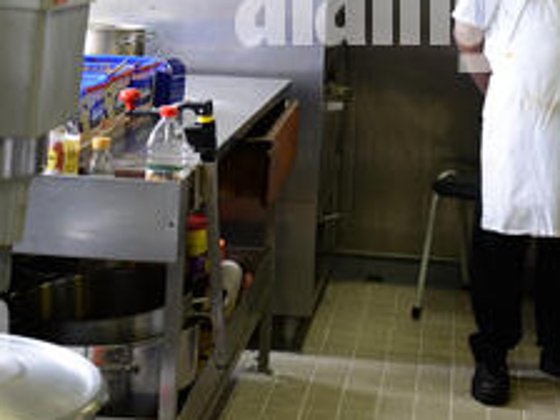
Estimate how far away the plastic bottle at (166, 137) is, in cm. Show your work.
Endpoints: (164, 105), (164, 179)
Physical size ≈ 15.3 cm
Size in the image = 179 - 105 = 74 px
Focal length ≈ 1180 px
Distance = focal length · physical size / size in the image = 1180 · 15.3 / 74 = 244.0 cm
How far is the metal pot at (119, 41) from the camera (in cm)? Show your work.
Endpoints: (86, 38), (146, 39)
Physical size ≈ 16.6 cm
Size in the image = √((146 - 86)² + (39 - 38)²) = 60 px
Distance = focal length · physical size / size in the image = 1180 · 16.6 / 60 = 326.5 cm
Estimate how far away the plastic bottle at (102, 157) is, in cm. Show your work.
Endpoints: (101, 135), (101, 174)
Physical size ≈ 7.8 cm
Size in the image = 174 - 135 = 39 px
Distance = focal length · physical size / size in the image = 1180 · 7.8 / 39 = 236.0 cm
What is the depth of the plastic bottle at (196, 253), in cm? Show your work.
Endpoints: (197, 210), (197, 296)
Physical size ≈ 18.5 cm
Size in the image = 296 - 210 = 86 px
Distance = focal length · physical size / size in the image = 1180 · 18.5 / 86 = 253.8 cm
